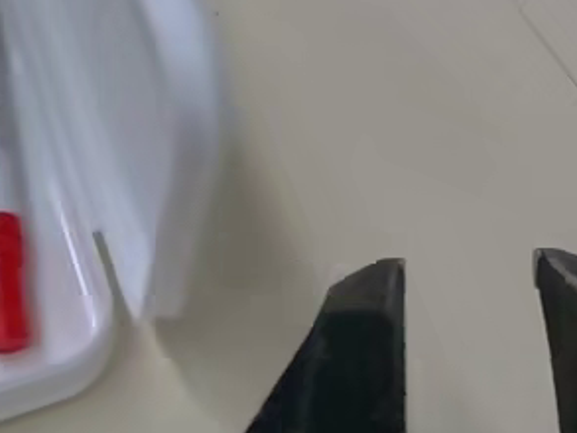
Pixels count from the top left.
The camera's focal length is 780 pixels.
The camera is separated from the point at x=46, y=205 by 201 mm.
The point at x=186, y=178 appears at a camera distance of 122 mm.
Of the point at x=83, y=233 and the point at x=294, y=374, the camera is closer to the point at x=294, y=374.
The direct distance between the point at x=83, y=233 and the point at x=540, y=36 works out to 165 mm.
The z-distance from the camera to the point at x=404, y=63 is 245 mm.
The point at x=538, y=73 has a depth from the camera of 252 mm.
The image puts the point at x=540, y=36 at a depth of 260 mm.
